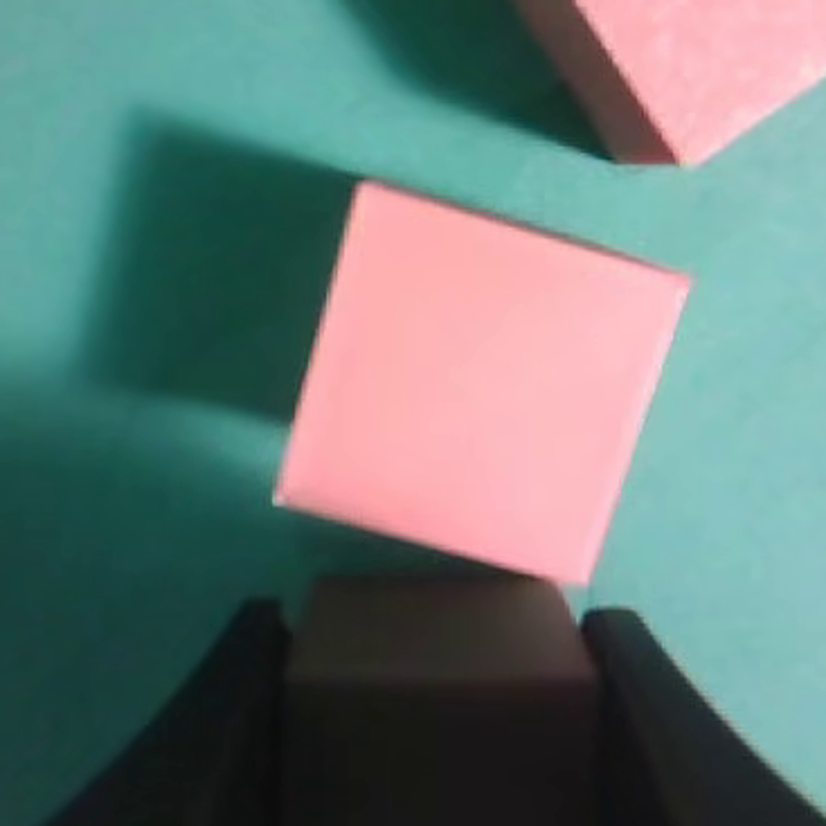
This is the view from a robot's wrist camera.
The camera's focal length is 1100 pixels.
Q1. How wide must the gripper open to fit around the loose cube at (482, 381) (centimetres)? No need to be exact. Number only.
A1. 3

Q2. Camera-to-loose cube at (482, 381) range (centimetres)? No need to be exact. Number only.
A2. 10

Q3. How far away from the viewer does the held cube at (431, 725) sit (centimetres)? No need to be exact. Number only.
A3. 10

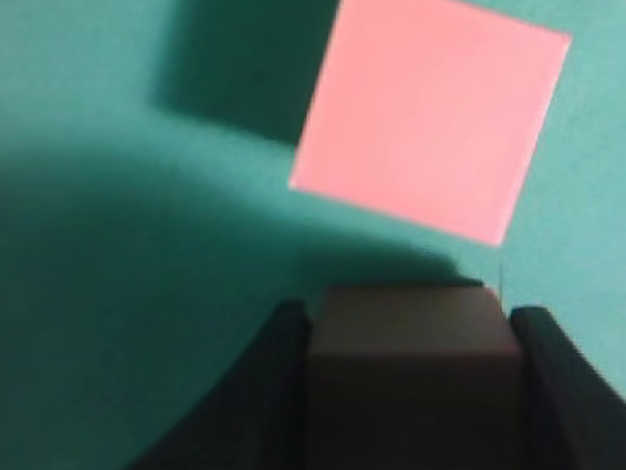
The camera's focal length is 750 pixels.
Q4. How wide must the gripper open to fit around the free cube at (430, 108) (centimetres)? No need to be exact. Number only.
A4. 3

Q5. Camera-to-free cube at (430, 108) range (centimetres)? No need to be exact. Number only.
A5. 10

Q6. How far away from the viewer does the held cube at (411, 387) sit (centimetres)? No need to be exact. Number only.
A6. 10

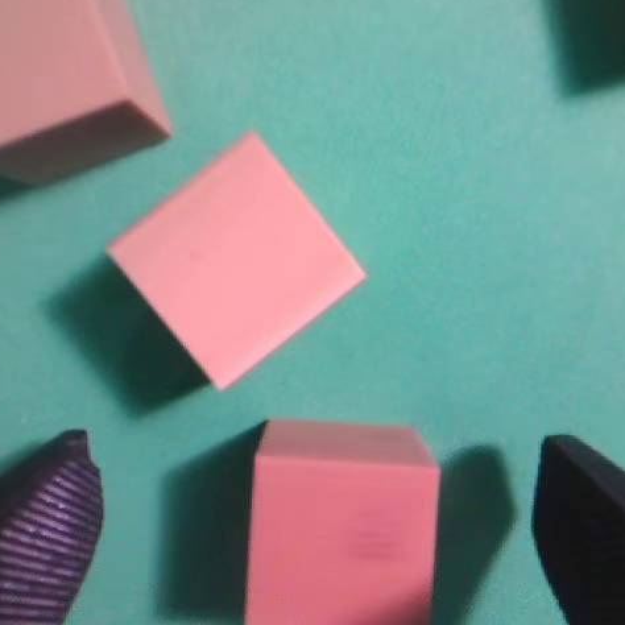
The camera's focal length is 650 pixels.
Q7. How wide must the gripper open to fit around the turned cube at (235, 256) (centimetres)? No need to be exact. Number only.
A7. 3

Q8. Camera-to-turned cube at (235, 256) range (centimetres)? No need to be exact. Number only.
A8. 10

